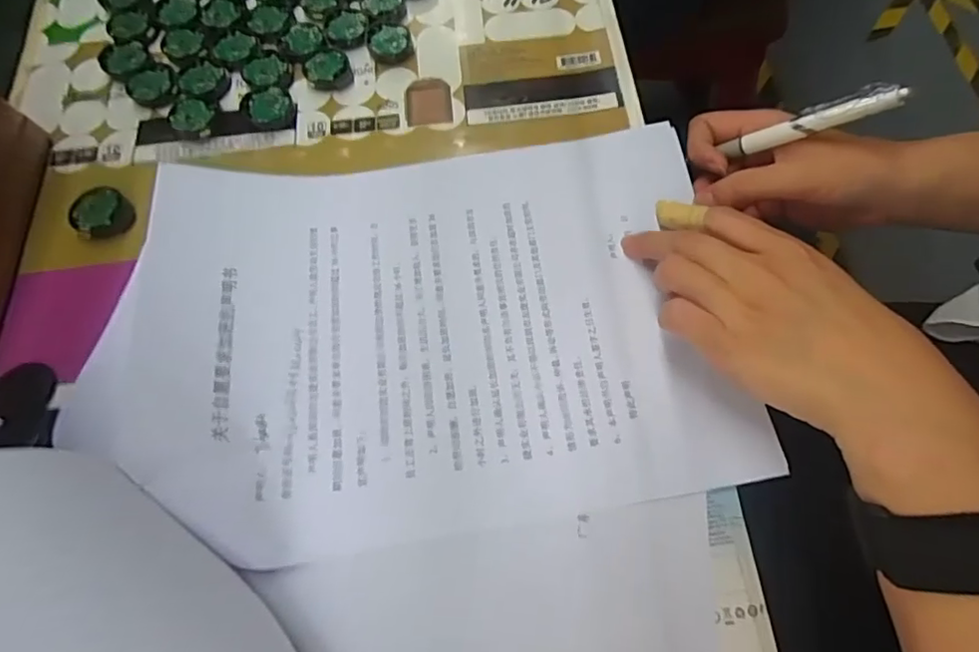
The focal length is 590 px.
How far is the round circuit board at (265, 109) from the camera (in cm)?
37.1
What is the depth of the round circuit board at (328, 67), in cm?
38.5
